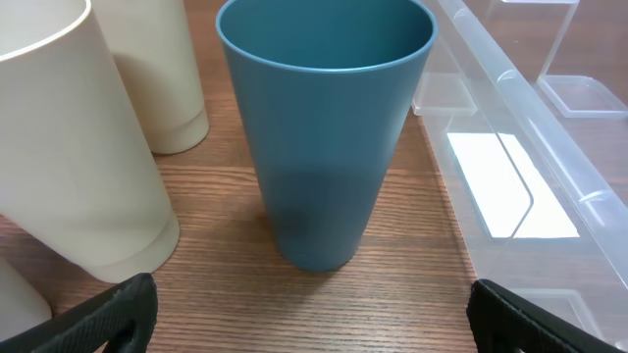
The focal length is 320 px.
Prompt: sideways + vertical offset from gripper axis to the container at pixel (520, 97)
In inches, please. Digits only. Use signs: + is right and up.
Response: (4.1, 1.5)

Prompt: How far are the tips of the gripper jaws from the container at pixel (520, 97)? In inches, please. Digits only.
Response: 5.6

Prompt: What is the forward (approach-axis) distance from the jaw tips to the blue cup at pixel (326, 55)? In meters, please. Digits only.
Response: 0.119

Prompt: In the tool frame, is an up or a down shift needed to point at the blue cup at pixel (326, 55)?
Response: up

